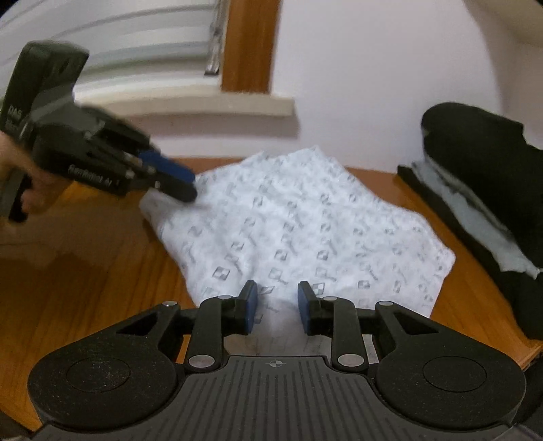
<question>Give the range difference of the wooden table at (85, 271) relative to the spot at pixel (293, 402). Use cm.</question>
<answer>by 14.0 cm</answer>
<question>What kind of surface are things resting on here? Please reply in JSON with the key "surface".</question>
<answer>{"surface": "wooden tabletop"}</answer>
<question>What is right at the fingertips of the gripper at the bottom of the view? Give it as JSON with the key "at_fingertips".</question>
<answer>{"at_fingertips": "crumpled pale cloth with a small dark pattern"}</answer>
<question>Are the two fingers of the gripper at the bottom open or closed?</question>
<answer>Open, with a gap between them</answer>
<question>Of the two, the spot at (299, 231) and the spot at pixel (281, 277), which is closest to the camera?</question>
<answer>The spot at pixel (281, 277), I think.</answer>
<question>what depth is the spot at pixel (130, 75) at
Use cm.</question>
<answer>Roughly 38.5 cm.</answer>
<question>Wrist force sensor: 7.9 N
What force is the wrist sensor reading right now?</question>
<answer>The wrist force sensor reads 7.9 N.</answer>
